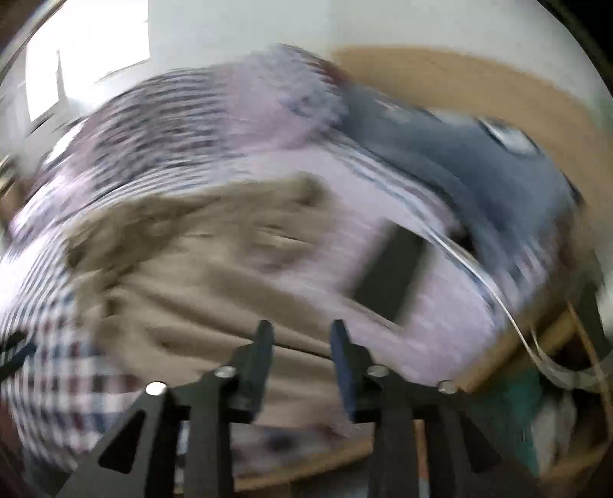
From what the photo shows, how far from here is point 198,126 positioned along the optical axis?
65.3 centimetres

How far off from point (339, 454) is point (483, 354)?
0.20 meters

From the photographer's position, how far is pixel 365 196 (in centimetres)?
42.7

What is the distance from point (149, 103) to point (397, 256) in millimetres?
1013

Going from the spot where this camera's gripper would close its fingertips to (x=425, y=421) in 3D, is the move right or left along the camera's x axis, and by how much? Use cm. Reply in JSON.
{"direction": "right", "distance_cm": 4.2}

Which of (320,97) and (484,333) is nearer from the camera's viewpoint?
(484,333)

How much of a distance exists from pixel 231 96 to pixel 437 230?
862 mm

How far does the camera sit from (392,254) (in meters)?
0.30

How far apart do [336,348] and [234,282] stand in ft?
0.63

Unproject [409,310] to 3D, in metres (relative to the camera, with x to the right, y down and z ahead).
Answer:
(0.122, 0.051, 0.247)

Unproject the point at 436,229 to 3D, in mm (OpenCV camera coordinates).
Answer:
(222, -60, 342)

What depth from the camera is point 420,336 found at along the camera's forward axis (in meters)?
0.23

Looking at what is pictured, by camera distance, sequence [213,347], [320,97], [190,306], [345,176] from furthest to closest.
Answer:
[320,97], [345,176], [190,306], [213,347]

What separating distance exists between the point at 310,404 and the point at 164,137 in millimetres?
868

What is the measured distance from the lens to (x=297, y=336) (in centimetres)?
22.7

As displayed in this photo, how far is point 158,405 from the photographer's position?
0.06m

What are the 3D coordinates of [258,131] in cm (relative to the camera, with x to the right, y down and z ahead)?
(-14.2, -43.6, 66.9)

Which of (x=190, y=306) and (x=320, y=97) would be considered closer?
(x=190, y=306)

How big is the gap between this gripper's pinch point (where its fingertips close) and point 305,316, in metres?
0.12

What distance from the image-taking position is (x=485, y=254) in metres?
0.28

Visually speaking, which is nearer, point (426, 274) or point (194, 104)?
point (426, 274)

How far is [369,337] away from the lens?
228 mm

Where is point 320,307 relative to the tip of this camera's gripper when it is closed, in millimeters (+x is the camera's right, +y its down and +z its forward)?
(18, 8, 120)

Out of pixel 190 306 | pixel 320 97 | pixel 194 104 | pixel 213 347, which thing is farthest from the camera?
pixel 194 104

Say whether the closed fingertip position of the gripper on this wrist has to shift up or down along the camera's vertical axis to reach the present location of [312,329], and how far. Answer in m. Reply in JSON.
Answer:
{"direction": "down", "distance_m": 0.029}

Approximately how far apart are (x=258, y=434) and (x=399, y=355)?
15.6cm

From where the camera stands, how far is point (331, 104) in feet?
2.03
